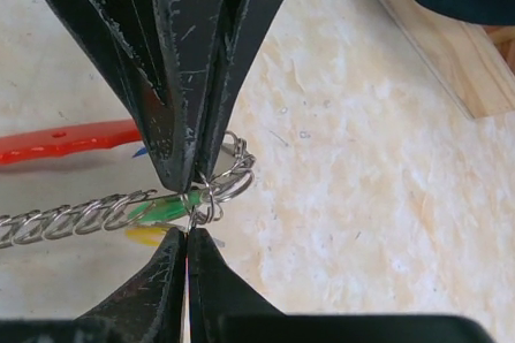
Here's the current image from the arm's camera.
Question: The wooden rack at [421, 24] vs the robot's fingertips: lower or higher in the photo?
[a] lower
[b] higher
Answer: b

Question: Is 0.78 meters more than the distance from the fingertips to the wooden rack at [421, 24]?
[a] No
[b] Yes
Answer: b

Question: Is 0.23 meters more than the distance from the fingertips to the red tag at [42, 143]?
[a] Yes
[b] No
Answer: a

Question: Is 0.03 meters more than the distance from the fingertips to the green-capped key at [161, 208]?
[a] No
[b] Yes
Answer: b

